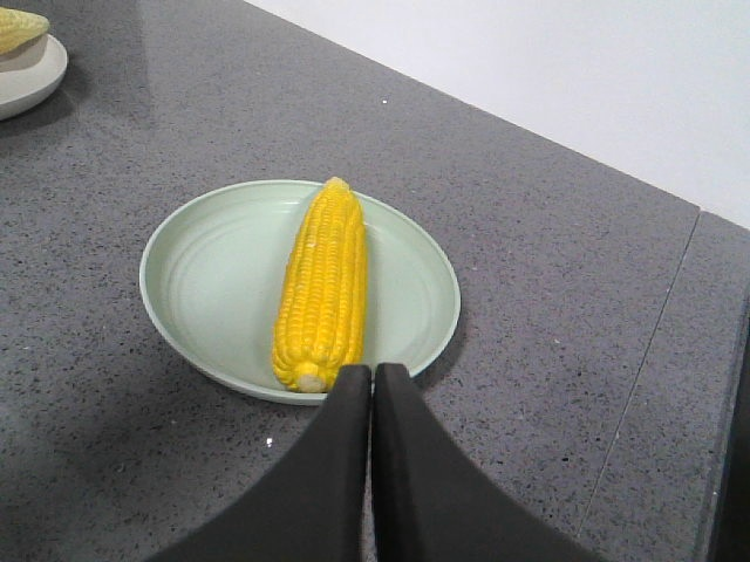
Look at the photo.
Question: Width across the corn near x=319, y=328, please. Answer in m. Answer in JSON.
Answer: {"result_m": 0.047}

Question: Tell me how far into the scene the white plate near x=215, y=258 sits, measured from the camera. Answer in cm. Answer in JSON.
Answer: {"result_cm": 36.1}

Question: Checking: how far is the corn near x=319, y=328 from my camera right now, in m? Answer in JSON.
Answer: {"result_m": 0.303}

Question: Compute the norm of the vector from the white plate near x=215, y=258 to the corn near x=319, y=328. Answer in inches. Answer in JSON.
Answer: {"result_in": 3.9}

